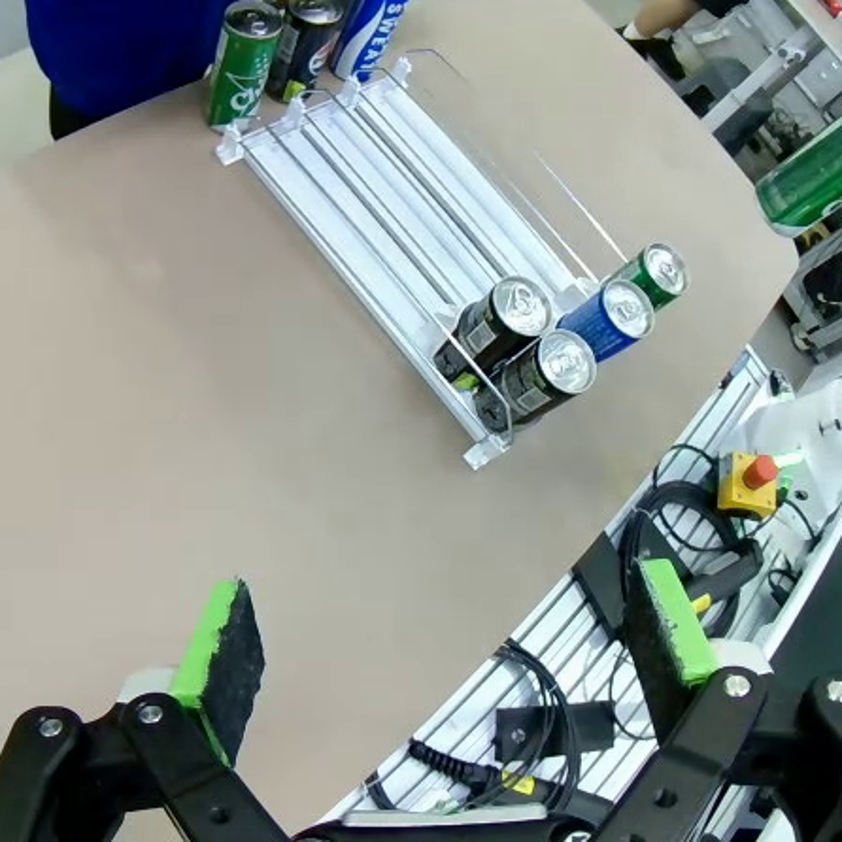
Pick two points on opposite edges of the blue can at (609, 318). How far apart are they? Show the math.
Actual size ≈ 4.8 cm
Endpoints: (592, 297), (630, 344)
Size in pixels = √((630 − 592)² + (344 − 297)²) = 60 px
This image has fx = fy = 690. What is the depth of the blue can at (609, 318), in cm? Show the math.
Distance from the camera = focal length × actual size ÷ size in pixels = 690 × 4.8 ÷ 60 = 55.2 cm
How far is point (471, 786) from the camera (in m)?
0.62
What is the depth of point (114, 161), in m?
0.56
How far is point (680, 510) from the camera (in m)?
0.85
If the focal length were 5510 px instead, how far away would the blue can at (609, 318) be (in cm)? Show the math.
Distance from the camera = focal length × actual size ÷ size in pixels = 5510 × 4.8 ÷ 60 = 440.8 cm
